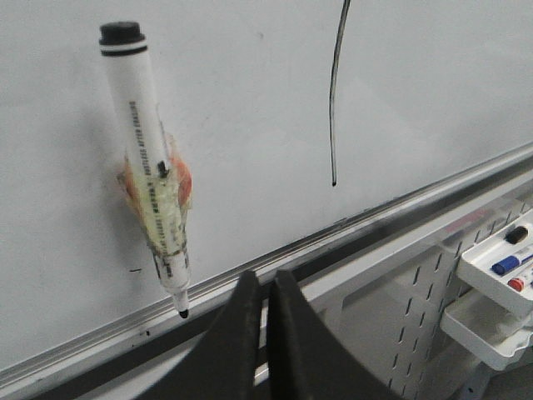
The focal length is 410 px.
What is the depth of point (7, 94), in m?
0.138
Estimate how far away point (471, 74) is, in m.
0.313
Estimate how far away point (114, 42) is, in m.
0.132
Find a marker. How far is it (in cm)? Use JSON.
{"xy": [151, 170], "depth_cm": 15.3}
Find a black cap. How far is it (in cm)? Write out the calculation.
Position in the image: (125, 32)
Endpoints: (102, 33), (141, 33)
Size in pixels = 141 - 102 = 39 px
Actual size ≈ 1.2 cm
Distance = focal length × actual size / size in pixels = 410 × 1.2 / 39 = 12.6 cm
